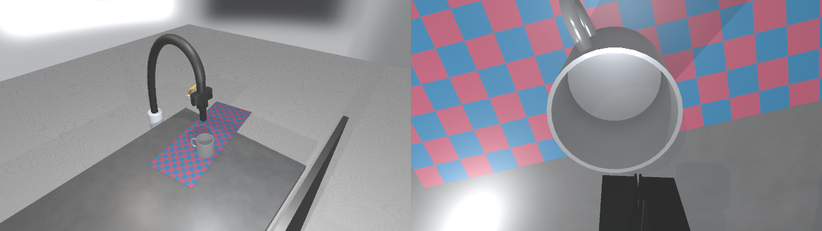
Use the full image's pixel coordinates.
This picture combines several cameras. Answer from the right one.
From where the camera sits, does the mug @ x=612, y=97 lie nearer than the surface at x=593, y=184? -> Yes.
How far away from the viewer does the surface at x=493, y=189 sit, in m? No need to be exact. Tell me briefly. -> The camera is separated from the surface at x=493, y=189 by 0.34 m.
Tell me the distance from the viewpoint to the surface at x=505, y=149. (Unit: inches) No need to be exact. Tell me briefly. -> Looking through the camera, the surface at x=505, y=149 is about 13 in away.
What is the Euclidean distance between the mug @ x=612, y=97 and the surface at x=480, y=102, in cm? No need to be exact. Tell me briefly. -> The distance separating the mug @ x=612, y=97 and the surface at x=480, y=102 is roughly 12 cm.
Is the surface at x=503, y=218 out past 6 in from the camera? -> Yes.
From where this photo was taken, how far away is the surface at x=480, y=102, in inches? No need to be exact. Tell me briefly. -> The distance between the lens and the surface at x=480, y=102 is 12 in.
